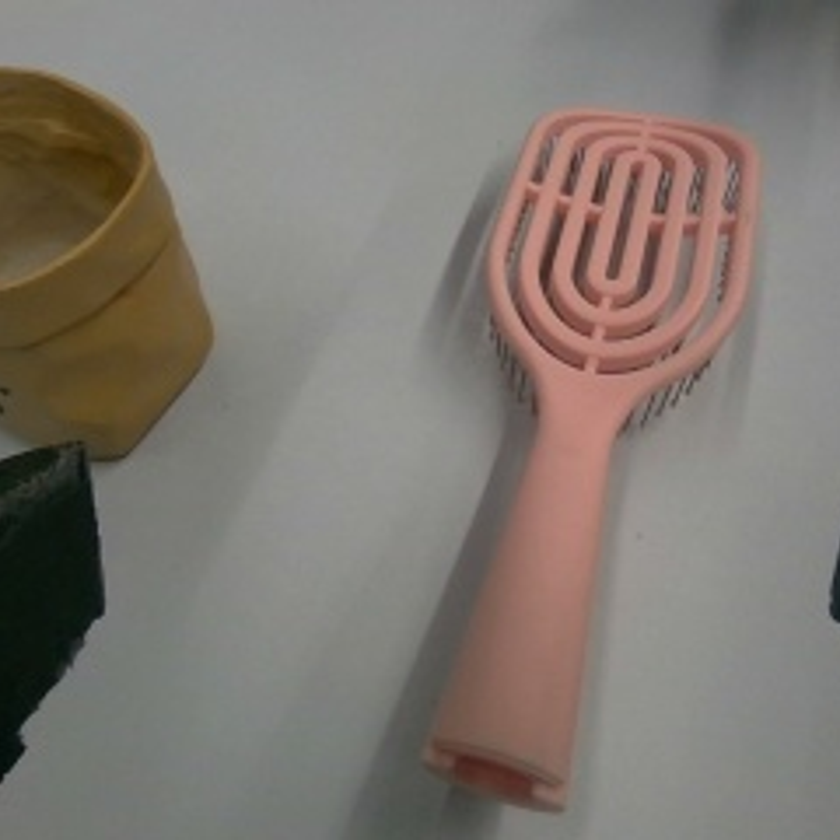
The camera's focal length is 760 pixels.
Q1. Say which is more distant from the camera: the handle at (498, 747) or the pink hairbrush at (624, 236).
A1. The pink hairbrush.

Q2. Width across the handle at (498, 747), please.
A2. Approximately 2.6 centimeters.

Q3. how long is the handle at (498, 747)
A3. Approximately 9.3 centimeters.

